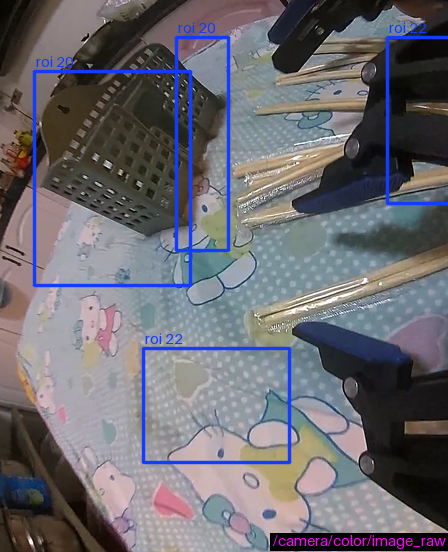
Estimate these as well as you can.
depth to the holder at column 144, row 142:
20 cm
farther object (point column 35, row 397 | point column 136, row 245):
point column 35, row 397
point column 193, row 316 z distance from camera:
18 cm
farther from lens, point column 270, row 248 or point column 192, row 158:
point column 192, row 158
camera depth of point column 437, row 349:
9 cm
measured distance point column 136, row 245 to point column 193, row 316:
13 cm
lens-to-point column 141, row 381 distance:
19 cm
